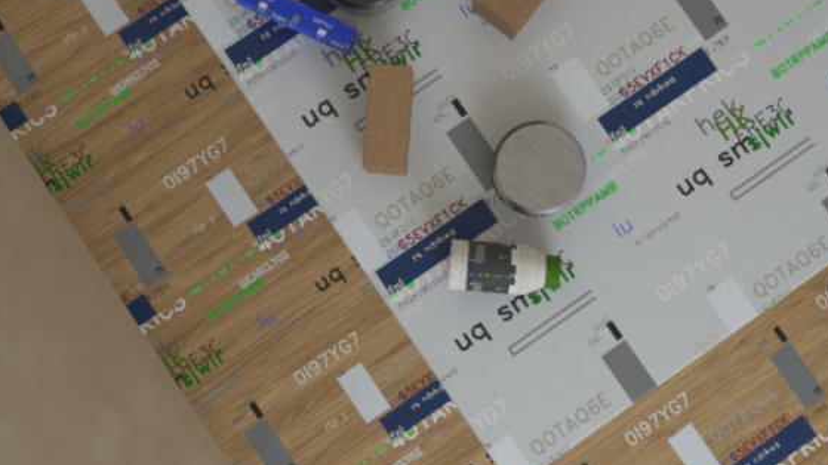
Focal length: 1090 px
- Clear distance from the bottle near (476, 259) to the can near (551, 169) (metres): 0.027
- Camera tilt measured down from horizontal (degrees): 88
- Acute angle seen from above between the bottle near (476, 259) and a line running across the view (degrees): 4
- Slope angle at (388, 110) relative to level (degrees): 0
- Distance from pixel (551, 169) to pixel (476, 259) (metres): 0.105
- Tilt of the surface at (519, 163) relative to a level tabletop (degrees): 0
